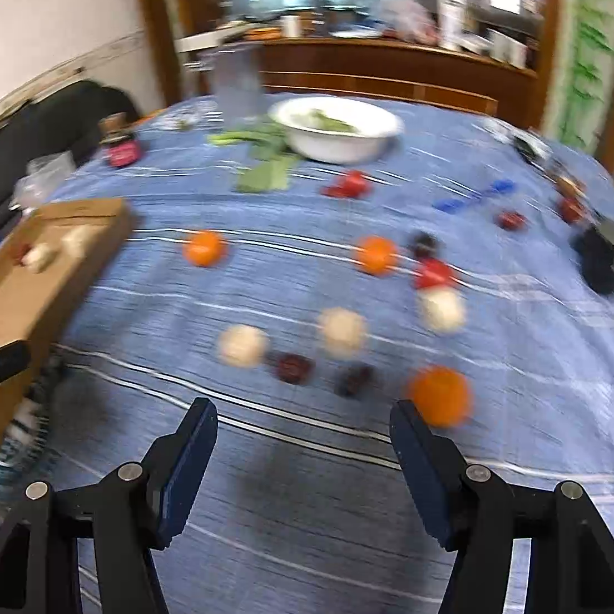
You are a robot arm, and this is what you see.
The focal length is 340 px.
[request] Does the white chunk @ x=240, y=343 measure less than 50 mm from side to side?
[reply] Yep
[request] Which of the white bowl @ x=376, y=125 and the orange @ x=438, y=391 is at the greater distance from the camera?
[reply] The white bowl
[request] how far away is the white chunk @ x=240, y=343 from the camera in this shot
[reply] 0.221 m
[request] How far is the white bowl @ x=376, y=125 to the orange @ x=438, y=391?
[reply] 0.345 m
